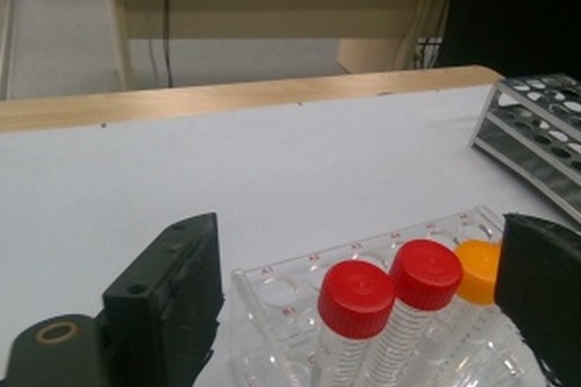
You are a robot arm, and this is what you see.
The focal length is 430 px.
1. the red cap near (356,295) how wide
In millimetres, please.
20 mm
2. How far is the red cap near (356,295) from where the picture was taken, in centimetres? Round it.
12 cm
